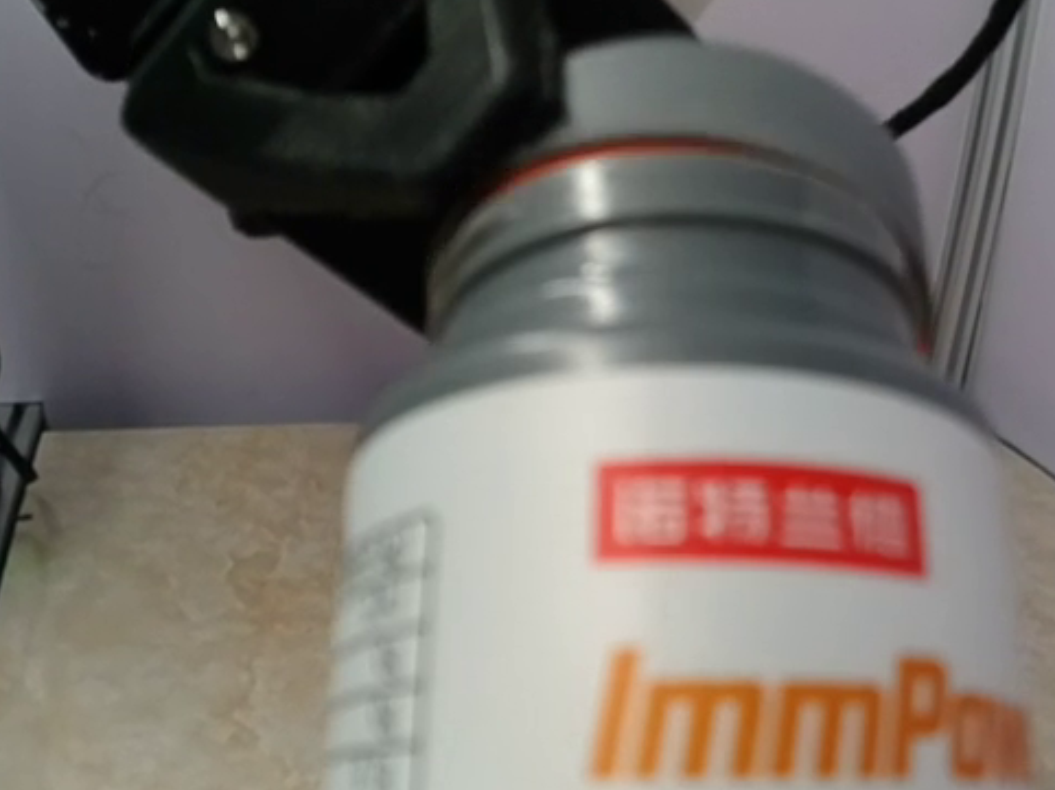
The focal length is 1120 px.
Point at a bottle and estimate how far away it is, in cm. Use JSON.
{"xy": [679, 613], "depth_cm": 5.8}
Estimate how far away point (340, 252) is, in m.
0.166
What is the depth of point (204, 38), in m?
0.138
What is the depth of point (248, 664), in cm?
49.0
